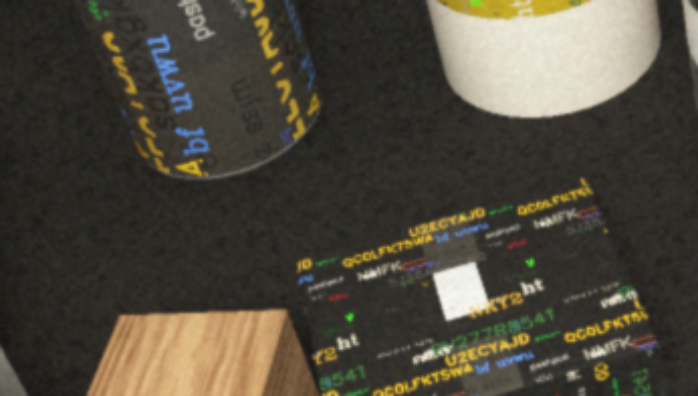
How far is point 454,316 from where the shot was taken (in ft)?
1.316

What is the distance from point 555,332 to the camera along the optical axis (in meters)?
0.388

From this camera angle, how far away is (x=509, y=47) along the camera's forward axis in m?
0.479

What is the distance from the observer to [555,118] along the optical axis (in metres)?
0.494

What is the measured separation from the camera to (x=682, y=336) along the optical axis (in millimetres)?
413

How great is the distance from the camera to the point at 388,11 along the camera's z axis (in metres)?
0.562

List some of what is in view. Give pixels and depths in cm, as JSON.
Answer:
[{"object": "box", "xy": [477, 342], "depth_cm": 39.3}]

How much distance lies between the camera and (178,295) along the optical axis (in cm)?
47.5
